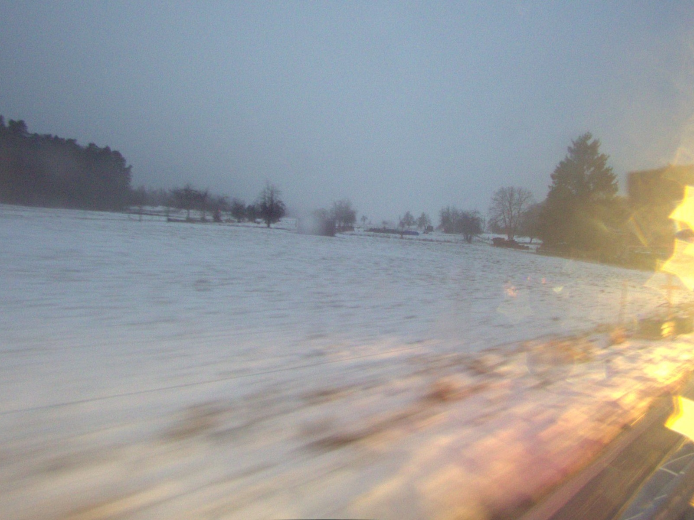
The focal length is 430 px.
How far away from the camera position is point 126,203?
68143mm

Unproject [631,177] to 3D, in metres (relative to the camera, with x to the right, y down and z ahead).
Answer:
(6.34, -1.79, 9.94)

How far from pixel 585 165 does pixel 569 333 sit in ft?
216

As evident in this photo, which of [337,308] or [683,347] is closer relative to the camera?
[683,347]

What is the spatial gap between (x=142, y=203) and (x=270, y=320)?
6698 centimetres

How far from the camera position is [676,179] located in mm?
9287

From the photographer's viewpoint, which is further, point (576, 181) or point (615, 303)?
point (576, 181)

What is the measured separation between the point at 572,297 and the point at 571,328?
294 inches

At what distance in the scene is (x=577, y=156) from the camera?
2648 inches

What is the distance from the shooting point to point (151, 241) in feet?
79.1

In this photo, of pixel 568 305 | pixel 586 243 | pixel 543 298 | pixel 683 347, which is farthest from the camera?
pixel 586 243

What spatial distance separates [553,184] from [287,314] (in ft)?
222

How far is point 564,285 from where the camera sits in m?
21.5

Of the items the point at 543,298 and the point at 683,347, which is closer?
the point at 683,347

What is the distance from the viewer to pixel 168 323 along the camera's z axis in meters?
7.13

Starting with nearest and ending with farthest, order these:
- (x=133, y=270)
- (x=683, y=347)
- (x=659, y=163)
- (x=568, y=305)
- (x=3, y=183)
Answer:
(x=683, y=347) < (x=659, y=163) < (x=133, y=270) < (x=568, y=305) < (x=3, y=183)

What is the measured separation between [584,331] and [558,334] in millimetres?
1138

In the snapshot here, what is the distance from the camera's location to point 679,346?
7.49m

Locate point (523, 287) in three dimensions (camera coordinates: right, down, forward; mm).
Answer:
(7415, 1137, 18529)

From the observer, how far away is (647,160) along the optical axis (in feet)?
31.3

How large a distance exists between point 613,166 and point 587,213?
25.3 feet

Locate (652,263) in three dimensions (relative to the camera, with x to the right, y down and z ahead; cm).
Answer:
(3248, 35, 4760)

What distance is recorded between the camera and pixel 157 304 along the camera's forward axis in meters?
8.41
